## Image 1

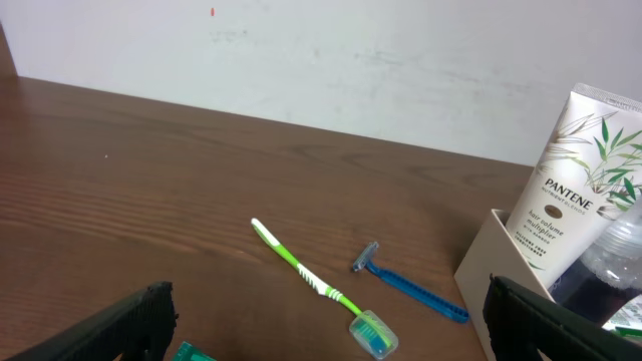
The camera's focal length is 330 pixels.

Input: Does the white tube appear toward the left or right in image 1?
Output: right
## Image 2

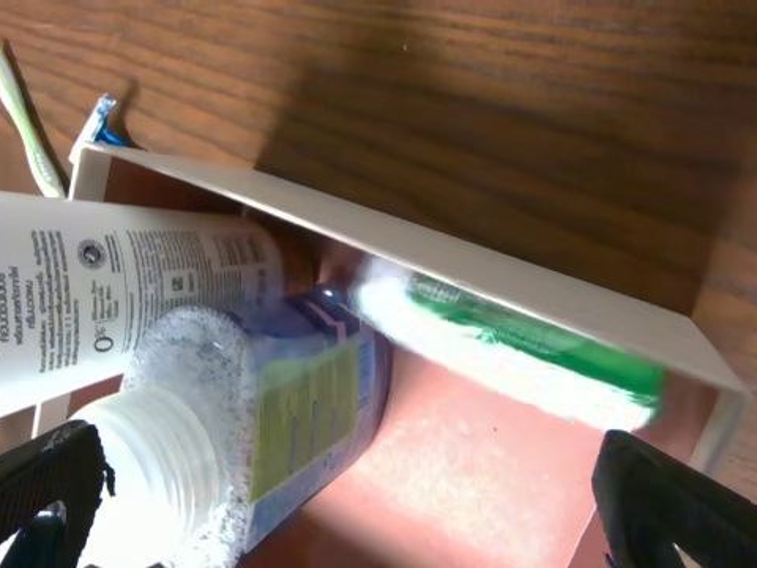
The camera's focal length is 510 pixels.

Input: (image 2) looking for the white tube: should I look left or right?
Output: left
